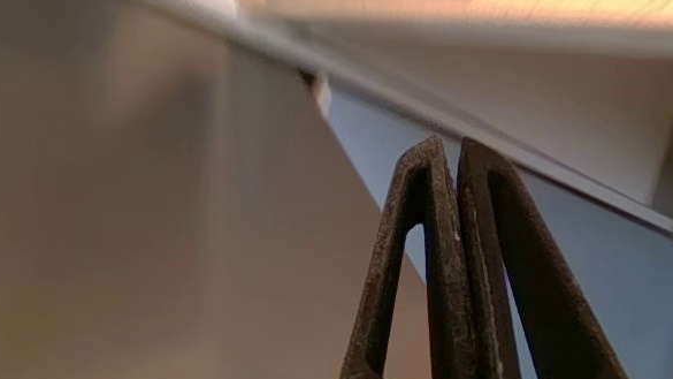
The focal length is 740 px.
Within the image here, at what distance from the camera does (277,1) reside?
624 mm

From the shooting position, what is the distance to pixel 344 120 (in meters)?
0.698

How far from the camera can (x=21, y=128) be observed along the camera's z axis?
0.565 m

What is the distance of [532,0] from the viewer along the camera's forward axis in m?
0.418

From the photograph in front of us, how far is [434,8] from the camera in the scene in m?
0.474

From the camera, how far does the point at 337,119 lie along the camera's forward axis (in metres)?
0.699

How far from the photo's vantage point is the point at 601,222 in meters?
0.929

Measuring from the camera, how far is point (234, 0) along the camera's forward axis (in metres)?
0.652

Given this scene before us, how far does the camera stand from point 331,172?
0.703 m
